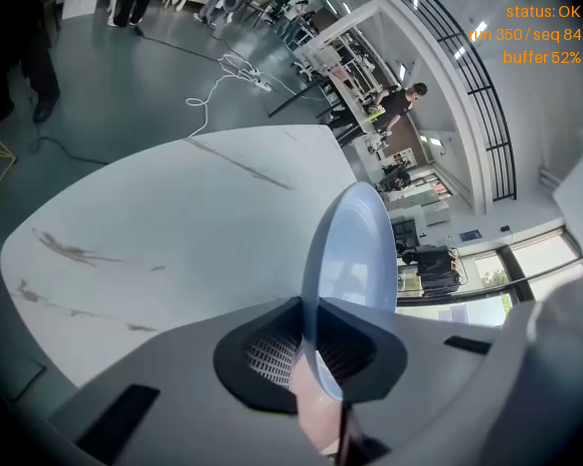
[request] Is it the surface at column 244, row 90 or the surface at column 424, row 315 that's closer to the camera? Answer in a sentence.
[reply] Between the surface at column 424, row 315 and the surface at column 244, row 90, the nearer to the camera turns out to be the surface at column 244, row 90.
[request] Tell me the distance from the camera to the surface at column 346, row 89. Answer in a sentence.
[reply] Along the camera's viewing axis, the surface at column 346, row 89 is 118.1 cm out.
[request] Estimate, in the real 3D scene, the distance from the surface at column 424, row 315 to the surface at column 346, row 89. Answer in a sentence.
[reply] The 3D distance between the surface at column 424, row 315 and the surface at column 346, row 89 comes to 362.6 cm.
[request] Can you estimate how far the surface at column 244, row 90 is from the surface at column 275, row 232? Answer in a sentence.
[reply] The surface at column 275, row 232 and the surface at column 244, row 90 sit about 181.8 cm from each other.
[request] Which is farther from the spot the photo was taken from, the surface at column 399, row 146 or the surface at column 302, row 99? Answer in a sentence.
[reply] Given the surface at column 399, row 146 and the surface at column 302, row 99, the farther one from the lens is the surface at column 399, row 146.
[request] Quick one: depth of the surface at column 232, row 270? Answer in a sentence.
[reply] The distance from the camera to the surface at column 232, row 270 is 16.2 cm.
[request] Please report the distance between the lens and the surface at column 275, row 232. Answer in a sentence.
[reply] The z-distance from the camera to the surface at column 275, row 232 is 21.3 cm.
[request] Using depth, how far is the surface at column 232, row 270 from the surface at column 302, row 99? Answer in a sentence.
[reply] distance from the surface at column 232, row 270 to the surface at column 302, row 99 is roughly 283.9 cm
